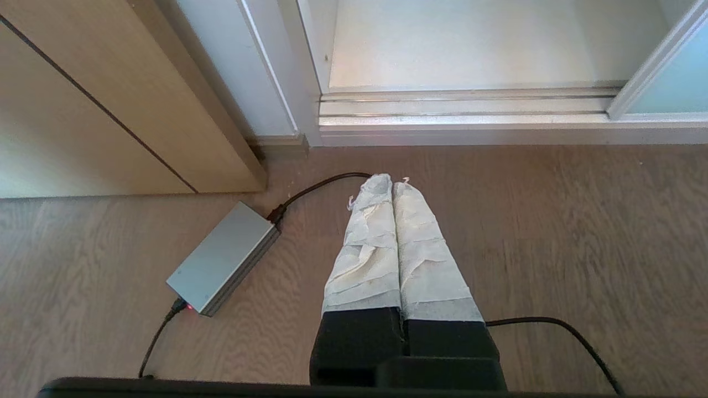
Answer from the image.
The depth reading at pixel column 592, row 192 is 30 inches.
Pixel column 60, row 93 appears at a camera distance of 20 inches.
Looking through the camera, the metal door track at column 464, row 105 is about 31 inches away.
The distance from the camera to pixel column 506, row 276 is 27 inches.
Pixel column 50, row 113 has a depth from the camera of 21 inches.
